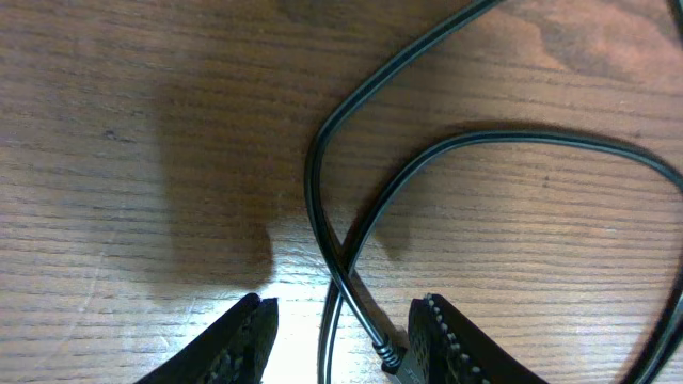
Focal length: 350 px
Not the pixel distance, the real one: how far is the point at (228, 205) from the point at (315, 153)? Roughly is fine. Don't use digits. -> one inch
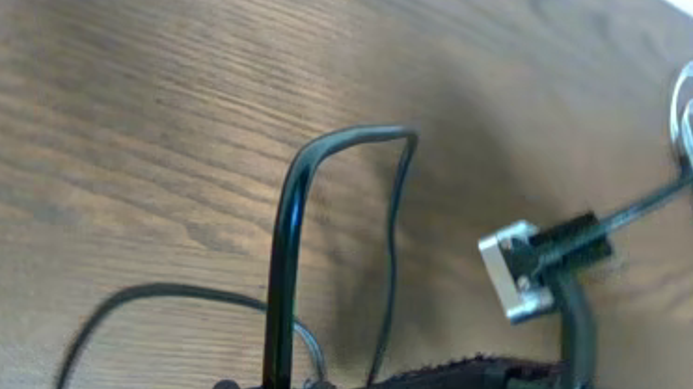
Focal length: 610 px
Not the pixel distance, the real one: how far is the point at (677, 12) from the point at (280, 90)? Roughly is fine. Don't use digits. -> twenty-one inches
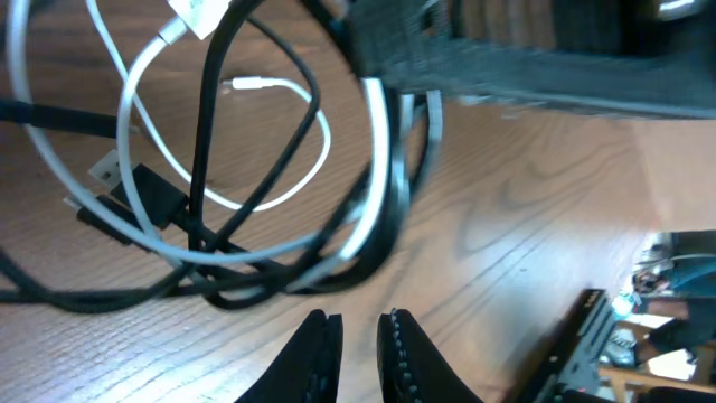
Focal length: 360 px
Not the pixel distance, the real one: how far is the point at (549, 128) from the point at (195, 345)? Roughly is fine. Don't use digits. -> nineteen inches
